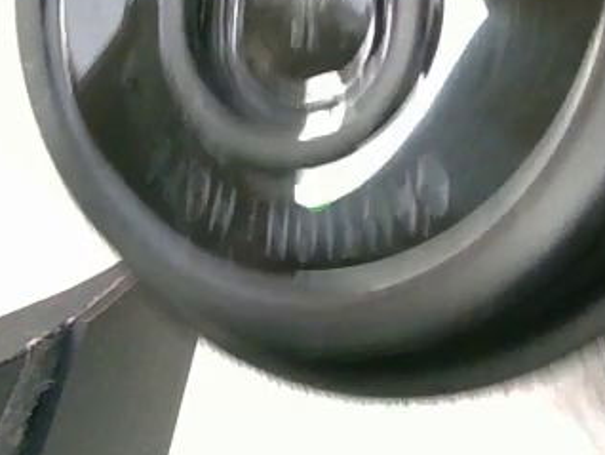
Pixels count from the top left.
For this image, is the takeout coffee at (413, 37) less than 3 centimetres away from the camera?
no
In the actual world, the takeout coffee at (413, 37) is how far from the point at (499, 294)? In centimetres, please.
2.4 centimetres
distance from the point at (546, 349) to the point at (214, 179)? In centimetres, please.
3.7 centimetres
Estimate depth: the point at (432, 303). In centimetres, please.
6.6 centimetres
Looking at this photo, what's the depth of the point at (554, 297)? In centimetres, please.
6.6 centimetres
How far does the camera sit from the point at (214, 179)? In centimetres, please.
7.8 centimetres
